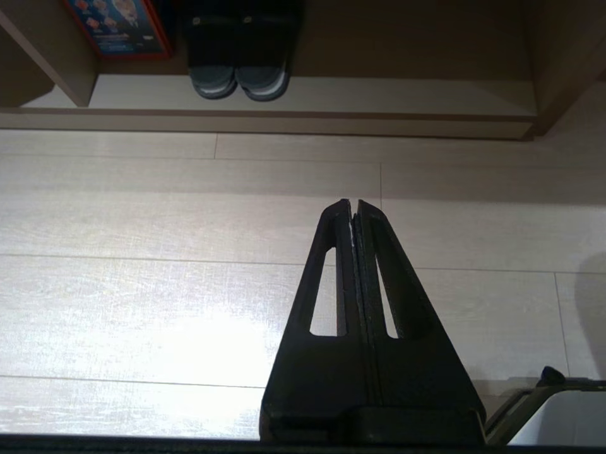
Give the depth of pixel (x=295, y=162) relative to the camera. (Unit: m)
0.757 metres.

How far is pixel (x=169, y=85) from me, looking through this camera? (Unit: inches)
29.1 inches.

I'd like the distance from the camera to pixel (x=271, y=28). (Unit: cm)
72.8 centimetres.

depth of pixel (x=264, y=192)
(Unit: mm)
741 millimetres.

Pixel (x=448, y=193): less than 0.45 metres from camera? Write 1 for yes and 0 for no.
0

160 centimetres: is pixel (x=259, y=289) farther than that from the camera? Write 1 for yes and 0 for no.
0

